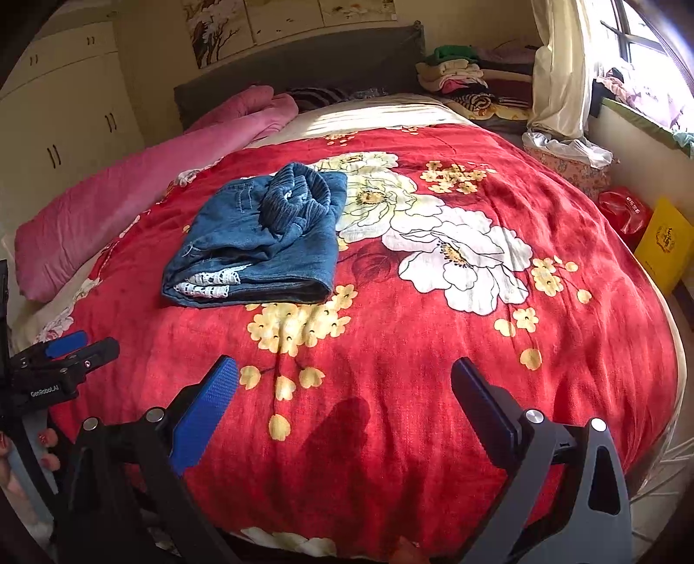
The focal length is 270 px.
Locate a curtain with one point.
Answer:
[560, 65]

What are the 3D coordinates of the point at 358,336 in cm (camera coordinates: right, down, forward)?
(1.0, 3.6, 18.7)

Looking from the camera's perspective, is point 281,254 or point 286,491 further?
point 281,254

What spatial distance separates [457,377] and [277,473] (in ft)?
0.408

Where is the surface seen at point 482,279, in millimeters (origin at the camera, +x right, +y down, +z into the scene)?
(116, -5, 204)

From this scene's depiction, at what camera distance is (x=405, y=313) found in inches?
7.56

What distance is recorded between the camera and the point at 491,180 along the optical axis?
296mm

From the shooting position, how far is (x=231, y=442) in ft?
0.482

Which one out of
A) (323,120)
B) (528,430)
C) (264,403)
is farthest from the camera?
(323,120)

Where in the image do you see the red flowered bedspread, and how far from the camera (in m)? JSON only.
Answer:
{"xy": [434, 347], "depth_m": 0.168}

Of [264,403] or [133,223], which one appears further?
[133,223]

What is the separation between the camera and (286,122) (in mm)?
1078

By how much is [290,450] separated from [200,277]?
6.84 inches

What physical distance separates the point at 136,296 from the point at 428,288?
1.147 ft

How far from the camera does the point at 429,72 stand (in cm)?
131.0

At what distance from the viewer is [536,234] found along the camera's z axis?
225mm

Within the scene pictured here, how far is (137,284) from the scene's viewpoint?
0.297m

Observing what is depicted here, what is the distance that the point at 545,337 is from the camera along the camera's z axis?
0.154 meters

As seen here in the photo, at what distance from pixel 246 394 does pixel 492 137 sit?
25.83 inches

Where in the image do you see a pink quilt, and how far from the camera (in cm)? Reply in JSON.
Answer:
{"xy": [130, 187], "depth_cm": 54.0}

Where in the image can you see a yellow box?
(664,243)
